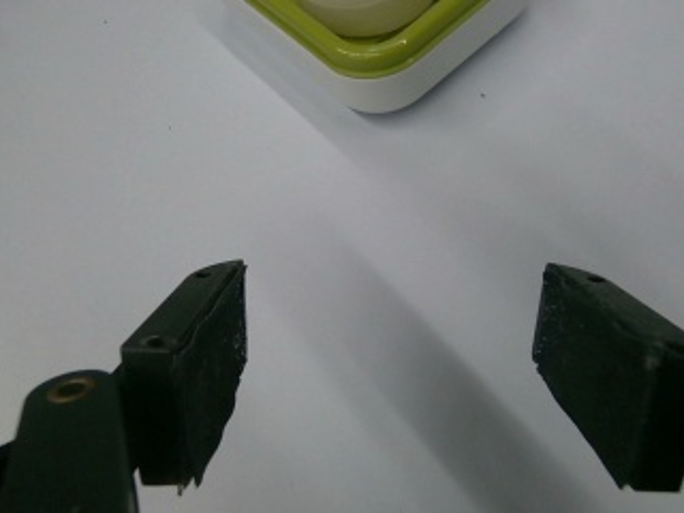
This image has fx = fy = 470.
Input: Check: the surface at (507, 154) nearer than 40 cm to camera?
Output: Yes.
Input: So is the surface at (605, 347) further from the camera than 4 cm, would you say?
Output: Yes.
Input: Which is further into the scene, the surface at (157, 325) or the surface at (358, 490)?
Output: The surface at (358, 490) lies farther out.
